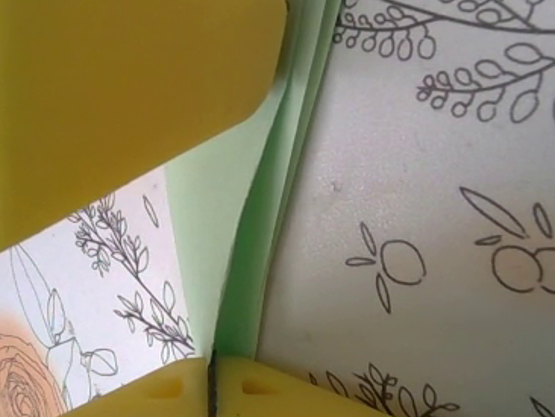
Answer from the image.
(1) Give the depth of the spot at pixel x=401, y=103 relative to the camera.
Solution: 7.0 cm
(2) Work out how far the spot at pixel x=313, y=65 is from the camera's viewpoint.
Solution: 7.3 cm
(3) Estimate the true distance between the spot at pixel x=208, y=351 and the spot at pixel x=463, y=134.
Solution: 5.2 cm
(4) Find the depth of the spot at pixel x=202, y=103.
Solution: 6.1 cm
